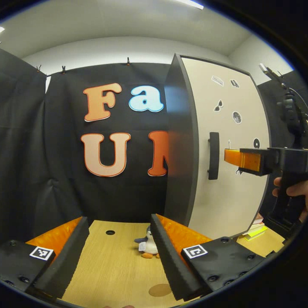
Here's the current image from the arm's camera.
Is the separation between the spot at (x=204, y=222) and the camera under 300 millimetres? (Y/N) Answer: N
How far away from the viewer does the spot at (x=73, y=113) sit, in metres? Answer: 0.835
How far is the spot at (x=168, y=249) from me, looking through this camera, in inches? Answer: 3.2
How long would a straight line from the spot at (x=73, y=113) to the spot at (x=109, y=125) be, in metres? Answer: 0.302
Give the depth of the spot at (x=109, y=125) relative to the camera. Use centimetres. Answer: 86.2
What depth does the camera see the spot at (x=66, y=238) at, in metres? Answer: 0.081
